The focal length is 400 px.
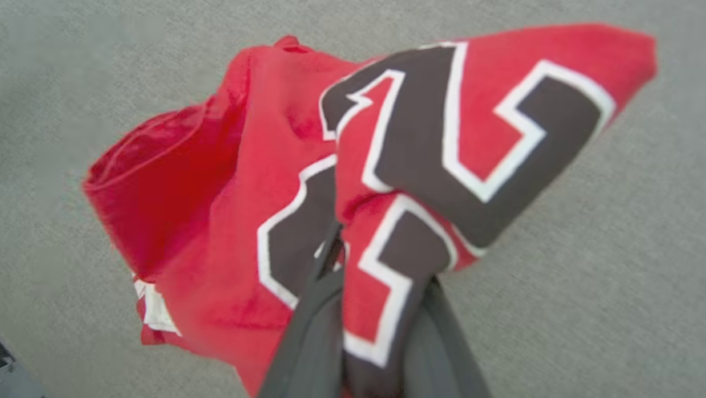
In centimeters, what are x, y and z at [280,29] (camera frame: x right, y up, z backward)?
(-4.9, 11.6, -26.8)

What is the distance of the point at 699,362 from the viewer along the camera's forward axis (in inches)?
7.47

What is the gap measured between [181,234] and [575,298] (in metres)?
0.195

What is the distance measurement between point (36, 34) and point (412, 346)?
36.9cm

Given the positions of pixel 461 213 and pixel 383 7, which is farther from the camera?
pixel 383 7

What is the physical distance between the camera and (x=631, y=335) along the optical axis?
0.644 feet

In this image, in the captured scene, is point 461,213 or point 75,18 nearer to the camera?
point 461,213

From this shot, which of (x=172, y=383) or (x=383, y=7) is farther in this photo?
(x=383, y=7)

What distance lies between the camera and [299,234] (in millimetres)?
102

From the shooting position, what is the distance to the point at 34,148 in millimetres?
269

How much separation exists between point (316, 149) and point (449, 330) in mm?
66

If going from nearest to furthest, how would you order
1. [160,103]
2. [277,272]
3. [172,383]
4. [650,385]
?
[277,272] < [650,385] < [172,383] < [160,103]

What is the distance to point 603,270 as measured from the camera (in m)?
0.206

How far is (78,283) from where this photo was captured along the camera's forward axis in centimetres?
24.2

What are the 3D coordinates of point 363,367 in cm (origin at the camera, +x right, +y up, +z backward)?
(0.2, -2.9, -6.7)

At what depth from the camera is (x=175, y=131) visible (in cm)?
14.6

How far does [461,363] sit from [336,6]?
265mm

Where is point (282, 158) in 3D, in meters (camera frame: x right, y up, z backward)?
(-0.021, 0.012, -0.116)

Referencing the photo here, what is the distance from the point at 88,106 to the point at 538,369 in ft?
1.055

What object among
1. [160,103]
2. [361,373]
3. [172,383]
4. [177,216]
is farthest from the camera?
[160,103]

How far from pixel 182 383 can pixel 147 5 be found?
26.0 cm

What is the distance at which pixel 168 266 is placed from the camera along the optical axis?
0.499 ft

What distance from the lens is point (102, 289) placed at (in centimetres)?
23.9
